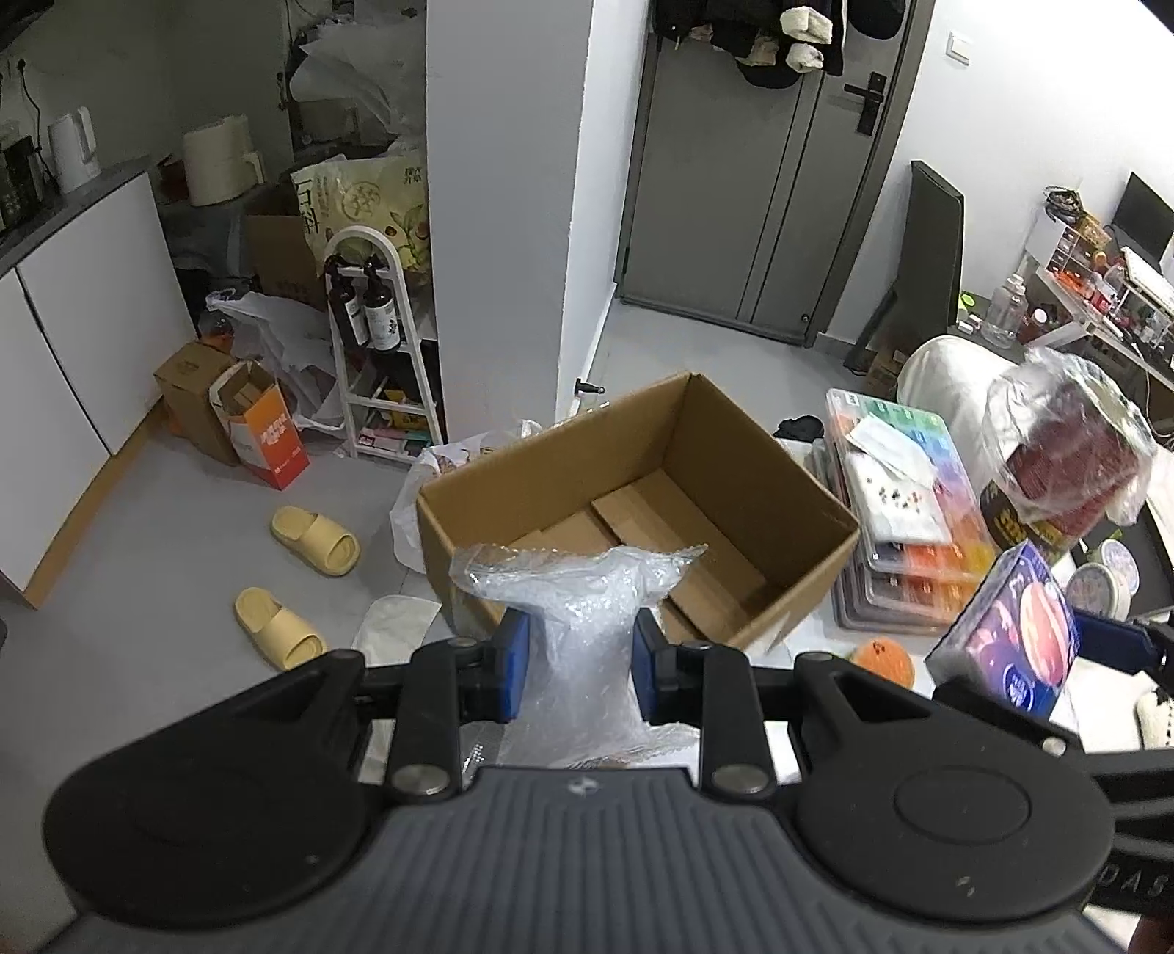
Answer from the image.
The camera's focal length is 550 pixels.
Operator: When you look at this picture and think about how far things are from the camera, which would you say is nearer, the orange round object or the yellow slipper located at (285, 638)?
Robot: The orange round object.
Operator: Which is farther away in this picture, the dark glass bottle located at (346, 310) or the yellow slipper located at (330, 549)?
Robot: The yellow slipper.
